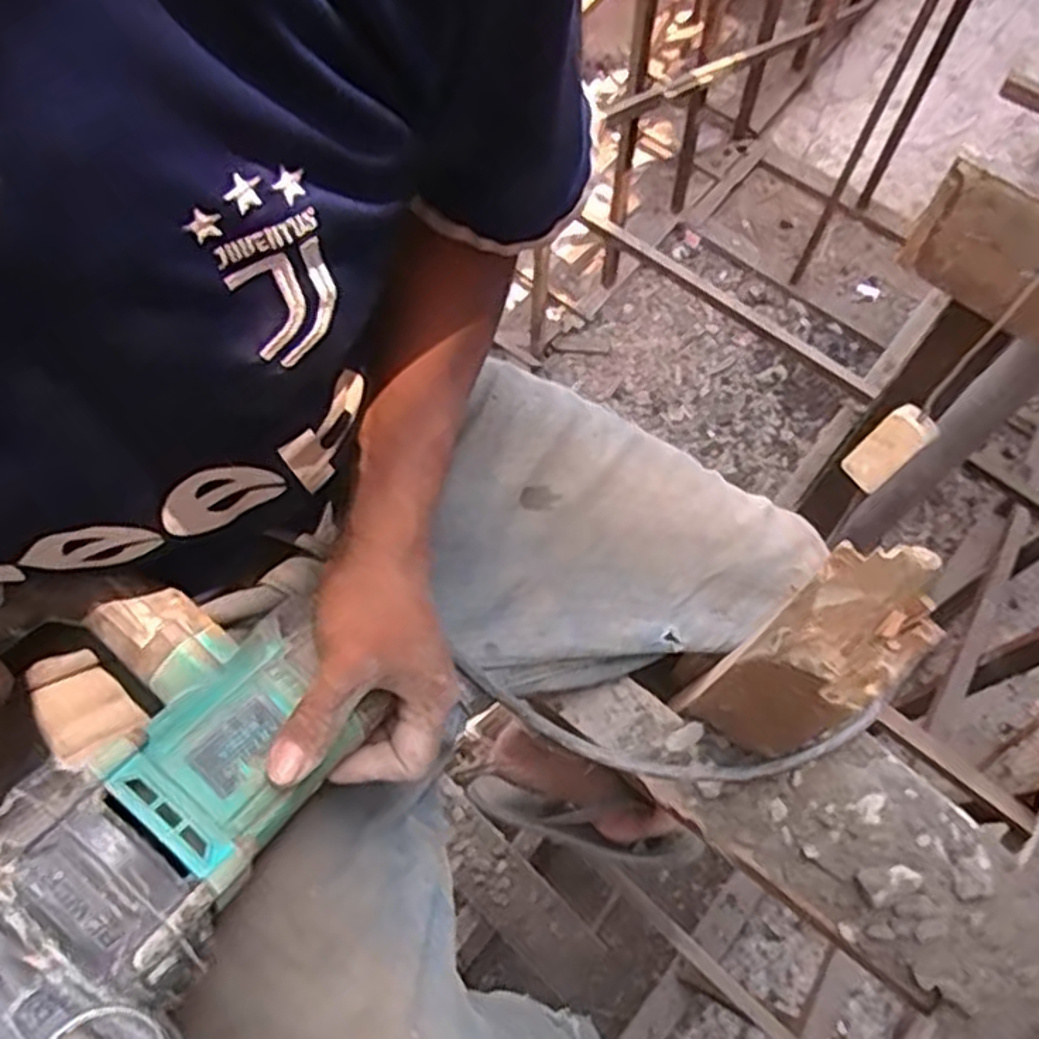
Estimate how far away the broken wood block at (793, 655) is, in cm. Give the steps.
Edge pixels: (729, 742), (934, 553)
True size ≈ 14.7 cm
Apparent size = sqrt((934 - 729)^2 + (742 - 553)^2) = 279 px
Focal length ≈ 870 px
Distance = focal length * true size / apparent size = 870 * 14.7 / 279 = 45.8 cm
